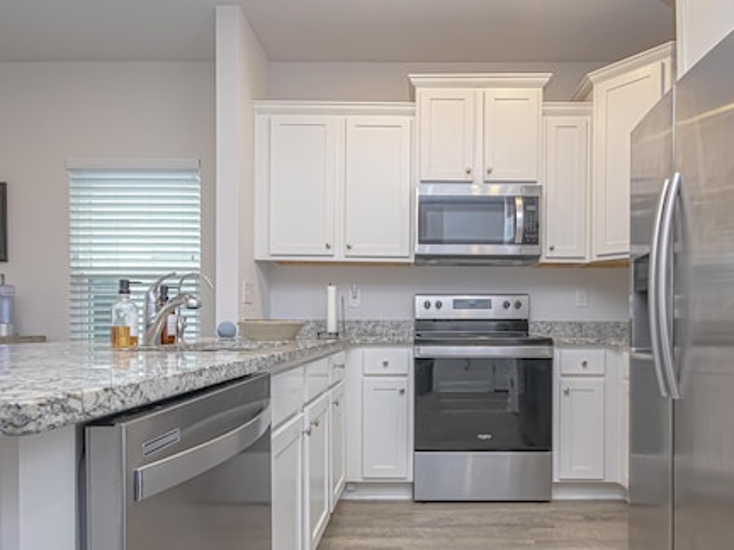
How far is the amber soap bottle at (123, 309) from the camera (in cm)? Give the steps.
Edge pixels: (124, 278), (124, 348)
Real size ~ 22.0 cm
Size in the image = 348 - 278 = 70 px
Focal length ~ 560 px
Distance from the camera = focal length * real size / size in the image = 560 * 22.0 / 70 = 176.0 cm
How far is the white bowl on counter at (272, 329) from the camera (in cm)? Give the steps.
Edge pixels: (237, 324), (305, 325)
Real size ~ 27.7 cm
Size in the image = sqrt((305 - 237)**2 + (325 - 324)**2) = 68 px
Distance from the camera = focal length * real size / size in the image = 560 * 27.7 / 68 = 228.1 cm
